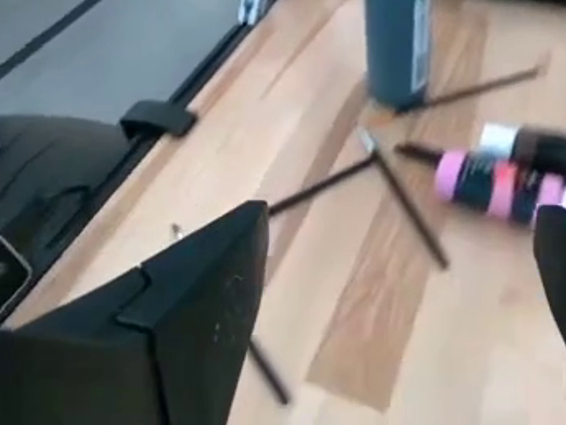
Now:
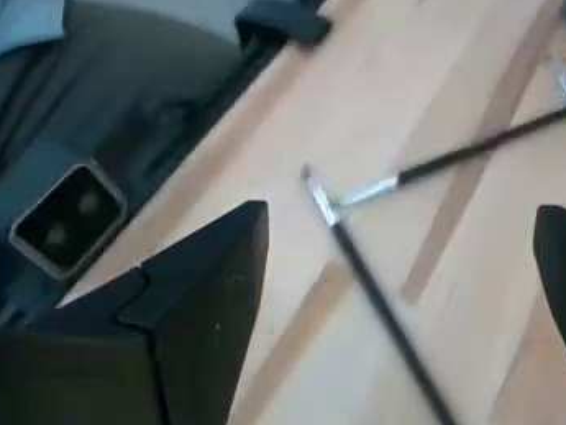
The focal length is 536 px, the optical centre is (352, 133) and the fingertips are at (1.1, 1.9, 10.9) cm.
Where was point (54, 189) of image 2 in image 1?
out of view
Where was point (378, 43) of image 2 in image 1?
[232, 127]
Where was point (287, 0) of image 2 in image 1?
[162, 102]
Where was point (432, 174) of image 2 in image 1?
[272, 218]
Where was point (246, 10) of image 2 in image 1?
[129, 113]
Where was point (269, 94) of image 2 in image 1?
[149, 174]
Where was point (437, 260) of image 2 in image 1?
[272, 278]
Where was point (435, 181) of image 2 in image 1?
[274, 223]
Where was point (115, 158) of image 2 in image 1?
[21, 236]
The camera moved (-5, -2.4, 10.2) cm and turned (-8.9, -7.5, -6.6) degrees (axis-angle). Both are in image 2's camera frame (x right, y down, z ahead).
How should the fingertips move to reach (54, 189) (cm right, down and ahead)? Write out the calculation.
Match in image 1: out of view, so can't triangulate
Estimated depth ≈ 21.7 cm
Right of the camera = (x − centre x) × depth ÷ focal length = (54 − 352) × 21.7 ÷ 536 = -12.1 cm
Down from the camera = (y − centre y) × depth ÷ focal length = (189 − 133) × 21.7 ÷ 536 = 2.3 cm
Offset = (right, down, depth) − fingertips = (-12.1, 2.3, 21.7) − (1.1, 1.9, 10.9) = (-13.2, 0.4, 10.8) cm
Between the fingers? no
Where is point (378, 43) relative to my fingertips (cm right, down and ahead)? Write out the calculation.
Match in image 1: (232, 127)
Lens distortion: small
With the camera's turn undone = (232, 127) rotated by (8.9, 7.5, 6.6) degrees = (309, 34)
Parallax in x = 309 − 378 = -69 px
Pixels from centre = 309 − 352 = -43 px
Depth = (focal length × move right − pixels from centre × move ahead) ÷ parallax = (536 × (-5) − (-43) × 10.2) ÷ (-69) = (-2680 − (-438.6)) ÷ (-69) = -2241.4 ÷ (-69) = 32.5 cm
Right of the camera = (x − centre x) × depth ÷ focal length = (378 − 352) × 32.5 ÷ 536 = 1.6 cm
Down from the camera = (y − centre y) × depth ÷ focal length = (43 − 133) × 32.5 ÷ 536 = -5.5 cm
Offset = (right, down, depth) − fingertips = (1.6, -5.5, 32.5) − (1.1, 1.9, 10.9) = (0.5, -7.4, 21.6) cm
Between the fingers? no
